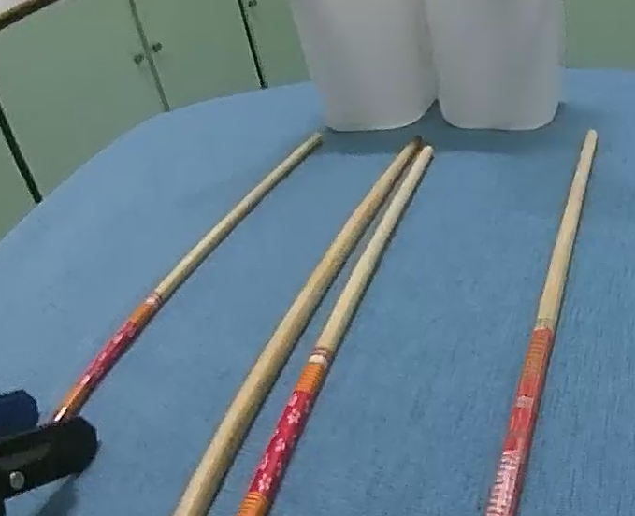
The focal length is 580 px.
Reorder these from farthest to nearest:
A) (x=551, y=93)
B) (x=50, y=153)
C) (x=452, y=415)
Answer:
(x=50, y=153) > (x=551, y=93) > (x=452, y=415)

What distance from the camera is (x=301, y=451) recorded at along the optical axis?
14.8 centimetres

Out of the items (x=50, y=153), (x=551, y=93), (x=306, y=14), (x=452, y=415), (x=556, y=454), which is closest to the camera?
(x=556, y=454)

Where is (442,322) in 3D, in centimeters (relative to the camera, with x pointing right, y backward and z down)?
(3.9, -17.5, 2.0)

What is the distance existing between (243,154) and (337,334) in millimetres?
211

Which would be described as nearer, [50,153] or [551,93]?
[551,93]

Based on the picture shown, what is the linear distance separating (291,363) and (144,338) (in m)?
0.073

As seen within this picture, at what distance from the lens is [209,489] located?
0.143 m

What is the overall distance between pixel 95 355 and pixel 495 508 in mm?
172

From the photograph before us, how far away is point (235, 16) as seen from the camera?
1879 millimetres

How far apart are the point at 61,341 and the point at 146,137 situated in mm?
291

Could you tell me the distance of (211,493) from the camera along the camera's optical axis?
14.3cm

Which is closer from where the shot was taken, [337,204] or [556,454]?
[556,454]

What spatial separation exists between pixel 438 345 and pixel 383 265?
50mm

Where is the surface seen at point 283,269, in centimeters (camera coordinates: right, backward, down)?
(-1.3, -22.8, 0.4)

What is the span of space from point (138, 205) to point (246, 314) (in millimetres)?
174

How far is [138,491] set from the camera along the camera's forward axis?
0.506ft

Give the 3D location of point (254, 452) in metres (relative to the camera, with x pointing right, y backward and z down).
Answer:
(-0.019, -0.152, 0.052)

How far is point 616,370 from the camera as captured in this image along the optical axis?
0.138 meters

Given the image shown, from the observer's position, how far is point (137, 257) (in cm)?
28.4

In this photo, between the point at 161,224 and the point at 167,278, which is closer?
the point at 167,278

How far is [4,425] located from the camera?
0.190 metres

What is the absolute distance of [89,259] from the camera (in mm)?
308
